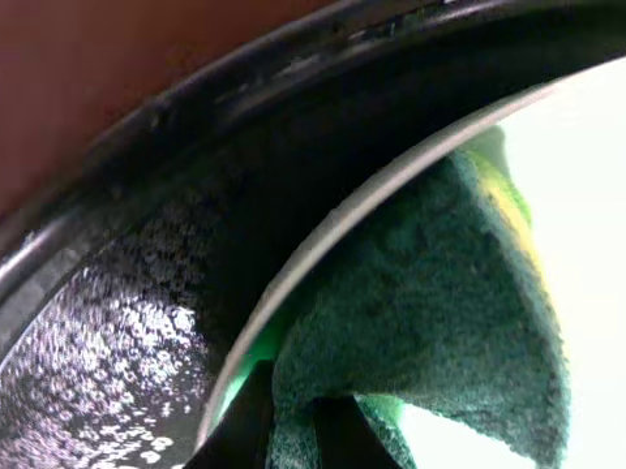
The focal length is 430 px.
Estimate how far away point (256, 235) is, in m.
0.087
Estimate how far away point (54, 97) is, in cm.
7.0
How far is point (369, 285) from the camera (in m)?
0.088
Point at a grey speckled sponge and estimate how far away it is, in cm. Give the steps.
Location: (425, 327)
Edge pixels: (281, 309), (551, 309)
Size in pixels = 551 - 281 = 270 px
Actual size: about 6.1 cm
Depth = focal length * actual size / size in pixels = 430 * 6.1 / 270 = 9.7 cm
